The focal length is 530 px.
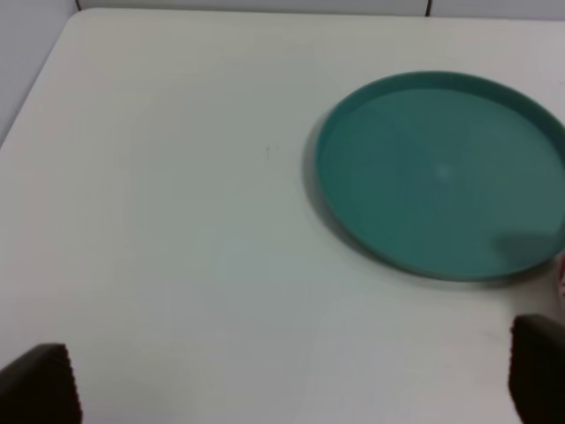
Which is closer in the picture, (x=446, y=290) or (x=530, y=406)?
(x=530, y=406)

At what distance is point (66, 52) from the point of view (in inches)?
22.15

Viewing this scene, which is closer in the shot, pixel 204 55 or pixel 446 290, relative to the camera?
pixel 446 290

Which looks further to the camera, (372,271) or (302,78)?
(302,78)

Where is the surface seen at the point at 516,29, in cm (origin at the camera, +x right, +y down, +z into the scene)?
(25.5, -20.8, 60.4)

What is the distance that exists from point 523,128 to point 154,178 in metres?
0.33

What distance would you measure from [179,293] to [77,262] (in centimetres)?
8.3

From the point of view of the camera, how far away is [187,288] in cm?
39.6

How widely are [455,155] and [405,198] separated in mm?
65

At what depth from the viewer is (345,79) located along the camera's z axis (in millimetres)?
550

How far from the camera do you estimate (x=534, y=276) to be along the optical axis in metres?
0.41

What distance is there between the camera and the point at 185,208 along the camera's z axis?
0.44 metres

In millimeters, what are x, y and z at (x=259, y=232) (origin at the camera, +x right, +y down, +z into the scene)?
(-22, 14, 429)

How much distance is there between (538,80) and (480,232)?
0.22 m

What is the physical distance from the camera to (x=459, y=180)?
45.0 cm

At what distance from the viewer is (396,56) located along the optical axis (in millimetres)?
572

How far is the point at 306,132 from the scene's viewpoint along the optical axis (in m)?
0.50

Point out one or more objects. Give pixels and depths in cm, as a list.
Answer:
- teal plate [441,172]: 45.6 cm
